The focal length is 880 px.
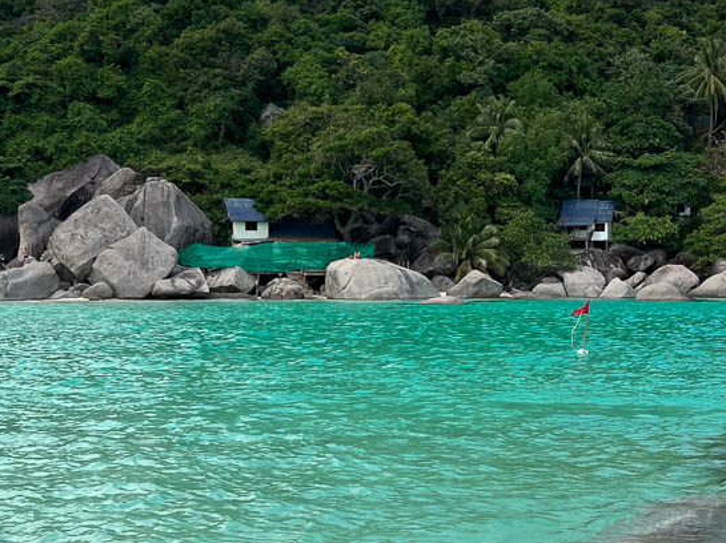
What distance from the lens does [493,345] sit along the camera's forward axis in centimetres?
2344

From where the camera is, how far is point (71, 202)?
55826 millimetres

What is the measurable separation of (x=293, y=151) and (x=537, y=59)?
810 inches

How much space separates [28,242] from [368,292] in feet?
70.6

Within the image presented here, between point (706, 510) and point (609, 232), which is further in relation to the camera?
point (609, 232)

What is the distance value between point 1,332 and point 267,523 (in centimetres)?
2356

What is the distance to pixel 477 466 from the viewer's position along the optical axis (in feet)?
33.1

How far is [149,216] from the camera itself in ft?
167

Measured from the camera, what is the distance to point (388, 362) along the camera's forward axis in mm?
19718

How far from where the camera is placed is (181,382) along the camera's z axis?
56.0 ft

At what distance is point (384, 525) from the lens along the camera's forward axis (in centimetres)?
802

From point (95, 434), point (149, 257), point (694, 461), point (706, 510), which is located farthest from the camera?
point (149, 257)

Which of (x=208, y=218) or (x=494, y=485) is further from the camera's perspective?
(x=208, y=218)

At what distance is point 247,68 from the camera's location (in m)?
64.8

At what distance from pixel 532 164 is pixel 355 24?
2416 centimetres

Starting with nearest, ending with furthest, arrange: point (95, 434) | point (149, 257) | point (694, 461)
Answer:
point (694, 461) < point (95, 434) < point (149, 257)

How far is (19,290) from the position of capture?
4629 cm

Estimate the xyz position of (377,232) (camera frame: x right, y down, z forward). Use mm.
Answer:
(991, -2434, 54638)

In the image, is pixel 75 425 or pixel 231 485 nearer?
pixel 231 485

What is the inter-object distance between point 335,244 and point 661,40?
104 ft

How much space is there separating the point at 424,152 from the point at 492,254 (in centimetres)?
931

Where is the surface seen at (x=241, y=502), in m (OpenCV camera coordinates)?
(-1.18, 2.28, 8.84)

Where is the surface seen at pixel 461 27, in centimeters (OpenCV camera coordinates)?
(735, -1802, 6488)
